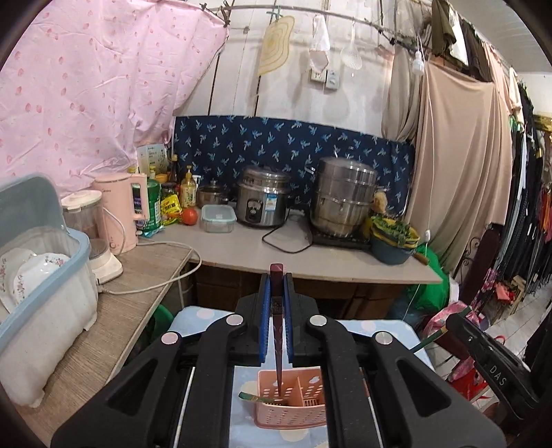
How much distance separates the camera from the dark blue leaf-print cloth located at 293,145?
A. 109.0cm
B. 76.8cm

A.

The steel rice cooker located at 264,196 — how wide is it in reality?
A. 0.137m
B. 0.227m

B.

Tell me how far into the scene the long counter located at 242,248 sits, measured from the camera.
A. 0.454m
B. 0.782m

B.

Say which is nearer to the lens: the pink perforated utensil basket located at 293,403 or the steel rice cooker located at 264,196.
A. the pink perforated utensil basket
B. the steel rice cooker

A.

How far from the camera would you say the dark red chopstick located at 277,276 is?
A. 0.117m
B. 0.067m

A.

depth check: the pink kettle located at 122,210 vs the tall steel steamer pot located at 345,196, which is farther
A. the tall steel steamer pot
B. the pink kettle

A.

